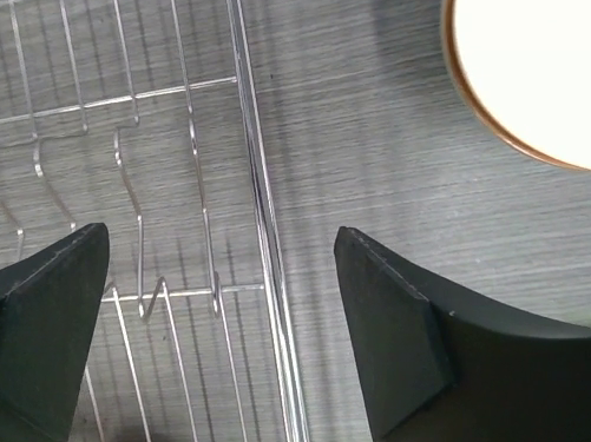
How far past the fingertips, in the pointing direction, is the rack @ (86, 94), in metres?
Around 0.133 metres forward.
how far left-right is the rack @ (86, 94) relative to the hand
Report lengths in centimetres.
Estimate: 8.2 centimetres left.
